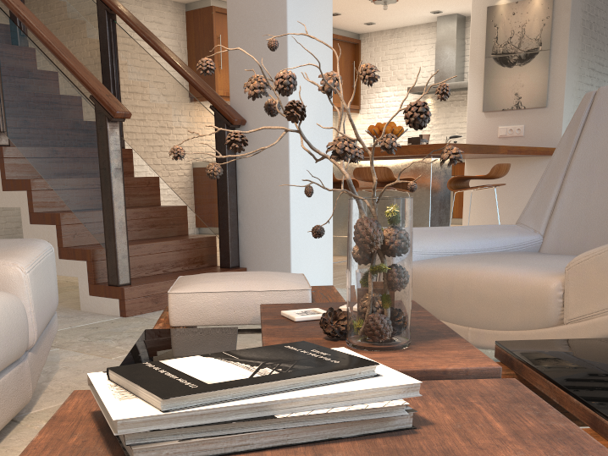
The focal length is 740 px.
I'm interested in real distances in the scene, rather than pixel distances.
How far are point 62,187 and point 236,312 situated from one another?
8.06ft

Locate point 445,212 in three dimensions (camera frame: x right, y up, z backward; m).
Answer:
(1.20, 0.11, -6.45)

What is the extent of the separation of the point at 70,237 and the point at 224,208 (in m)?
0.95

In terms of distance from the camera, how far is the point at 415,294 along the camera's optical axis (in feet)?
8.02

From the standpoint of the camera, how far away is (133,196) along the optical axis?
4.87 metres

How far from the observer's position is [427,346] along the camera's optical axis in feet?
4.57

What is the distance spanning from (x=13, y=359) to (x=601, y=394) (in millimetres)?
1547

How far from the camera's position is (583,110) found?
2.89m

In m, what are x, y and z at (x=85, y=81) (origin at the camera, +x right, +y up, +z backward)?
(-1.11, 0.73, -3.89)

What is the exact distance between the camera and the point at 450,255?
268 centimetres

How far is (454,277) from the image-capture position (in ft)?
7.61

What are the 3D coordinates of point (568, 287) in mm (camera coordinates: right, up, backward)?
(707, -161, -2020)

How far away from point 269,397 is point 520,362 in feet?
2.50

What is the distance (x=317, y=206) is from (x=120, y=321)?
1.48 metres

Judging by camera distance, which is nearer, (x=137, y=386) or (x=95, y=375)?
(x=137, y=386)

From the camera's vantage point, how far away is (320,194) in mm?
4671

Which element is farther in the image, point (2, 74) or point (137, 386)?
point (2, 74)

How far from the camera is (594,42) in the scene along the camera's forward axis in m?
8.23

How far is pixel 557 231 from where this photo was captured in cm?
279

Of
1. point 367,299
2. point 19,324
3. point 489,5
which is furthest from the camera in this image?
point 489,5

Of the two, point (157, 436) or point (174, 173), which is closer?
point (157, 436)

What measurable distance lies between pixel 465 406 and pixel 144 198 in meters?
4.16

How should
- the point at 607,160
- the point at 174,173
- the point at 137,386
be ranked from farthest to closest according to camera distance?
the point at 174,173, the point at 607,160, the point at 137,386
